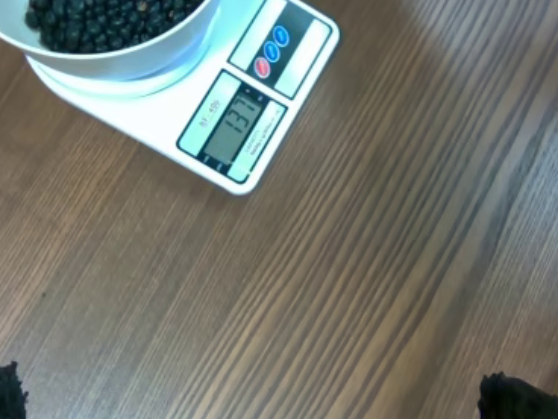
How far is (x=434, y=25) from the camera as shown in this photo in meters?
0.40

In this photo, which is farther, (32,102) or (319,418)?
(32,102)

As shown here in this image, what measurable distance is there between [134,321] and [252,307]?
81mm

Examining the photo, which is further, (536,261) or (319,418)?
(536,261)

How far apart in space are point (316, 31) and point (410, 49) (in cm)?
7.9

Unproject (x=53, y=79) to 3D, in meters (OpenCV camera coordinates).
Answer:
(-0.154, -0.088, 0.332)

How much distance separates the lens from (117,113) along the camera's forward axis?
335 millimetres

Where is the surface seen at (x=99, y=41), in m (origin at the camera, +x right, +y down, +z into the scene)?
(-0.117, -0.109, 0.318)

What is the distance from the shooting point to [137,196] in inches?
13.75

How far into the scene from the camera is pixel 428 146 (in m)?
0.38

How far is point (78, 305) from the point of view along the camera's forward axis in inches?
13.02

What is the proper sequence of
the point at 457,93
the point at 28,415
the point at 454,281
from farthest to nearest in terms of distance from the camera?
the point at 457,93
the point at 454,281
the point at 28,415

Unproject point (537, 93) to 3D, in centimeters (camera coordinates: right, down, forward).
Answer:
(20.2, -9.0, 39.1)

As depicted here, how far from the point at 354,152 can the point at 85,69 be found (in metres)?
0.19

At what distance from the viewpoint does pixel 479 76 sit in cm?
39.0

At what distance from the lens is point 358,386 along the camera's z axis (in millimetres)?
335

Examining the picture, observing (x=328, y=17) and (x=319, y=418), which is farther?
(x=328, y=17)

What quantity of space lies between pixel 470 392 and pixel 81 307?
275 mm

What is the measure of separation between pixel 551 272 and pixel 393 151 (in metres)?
0.14

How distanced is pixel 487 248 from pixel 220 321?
0.20m

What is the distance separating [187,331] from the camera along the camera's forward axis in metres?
0.33

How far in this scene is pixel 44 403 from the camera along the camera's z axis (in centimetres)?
31.6

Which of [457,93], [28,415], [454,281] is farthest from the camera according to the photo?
[457,93]
